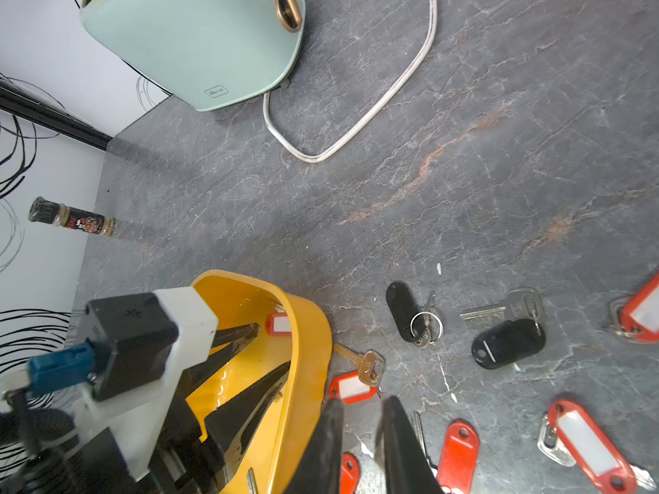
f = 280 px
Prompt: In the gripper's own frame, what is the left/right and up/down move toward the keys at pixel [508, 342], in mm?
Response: right: 100, then down: 54

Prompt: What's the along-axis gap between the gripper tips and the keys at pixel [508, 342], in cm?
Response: 8.2

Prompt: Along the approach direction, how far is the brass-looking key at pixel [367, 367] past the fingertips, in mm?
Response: 107

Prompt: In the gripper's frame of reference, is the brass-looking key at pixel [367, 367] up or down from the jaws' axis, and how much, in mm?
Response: down: 107

